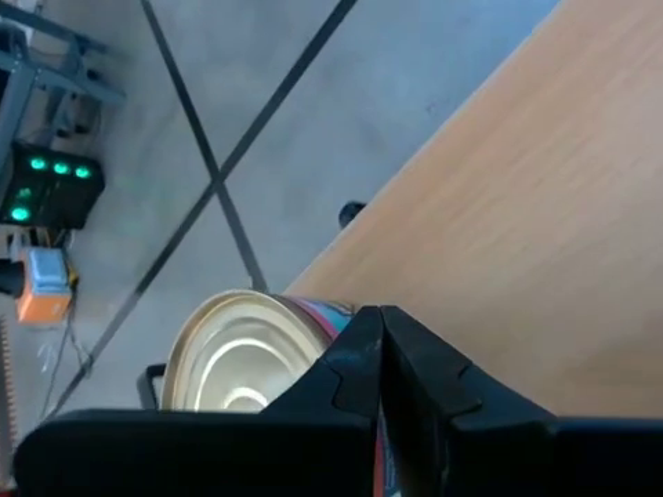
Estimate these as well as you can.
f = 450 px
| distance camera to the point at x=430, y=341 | 8.4 centimetres |
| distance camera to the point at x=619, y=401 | 9.9 centimetres |
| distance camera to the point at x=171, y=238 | 209.0 centimetres |
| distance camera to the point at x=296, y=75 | 158.4 centimetres |
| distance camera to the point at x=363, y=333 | 8.8 centimetres |
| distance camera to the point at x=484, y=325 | 12.1 centimetres |
